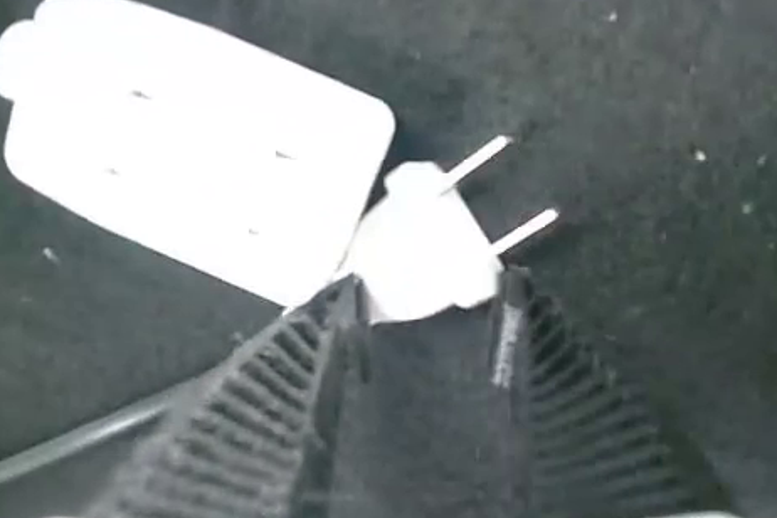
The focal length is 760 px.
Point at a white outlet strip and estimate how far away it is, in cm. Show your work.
Pixel: (195, 155)
Edge pixels: (132, 240), (220, 33)
Apparent size = sqrt((220 - 132)^2 + (240 - 33)^2) = 225 px
True size ≈ 3.4 cm
Depth = focal length * true size / apparent size = 760 * 3.4 / 225 = 11.5 cm
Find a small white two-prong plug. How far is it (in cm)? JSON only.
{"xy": [424, 249], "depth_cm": 11.7}
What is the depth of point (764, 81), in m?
0.111
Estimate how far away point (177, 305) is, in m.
0.132
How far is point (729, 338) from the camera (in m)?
0.126
